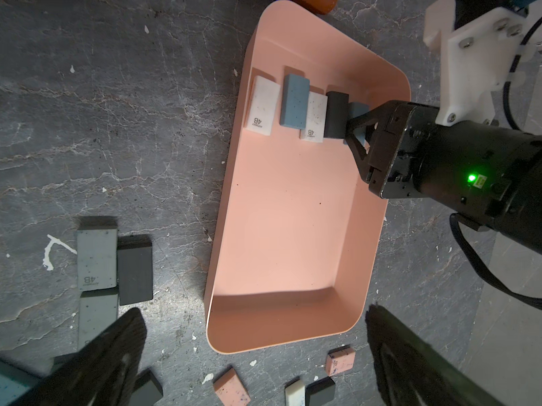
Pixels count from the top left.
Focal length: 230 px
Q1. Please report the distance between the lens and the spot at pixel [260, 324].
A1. It's about 0.234 m away.

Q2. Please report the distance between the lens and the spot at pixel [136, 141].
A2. It's about 0.167 m away.

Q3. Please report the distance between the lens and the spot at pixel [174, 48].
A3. It's about 0.167 m away.

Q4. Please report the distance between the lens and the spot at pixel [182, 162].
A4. It's about 0.186 m away.

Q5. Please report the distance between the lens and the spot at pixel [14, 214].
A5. It's about 0.141 m away.

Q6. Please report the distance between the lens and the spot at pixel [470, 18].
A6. It's about 0.142 m away.

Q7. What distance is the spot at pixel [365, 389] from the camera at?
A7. About 0.383 m from the camera.

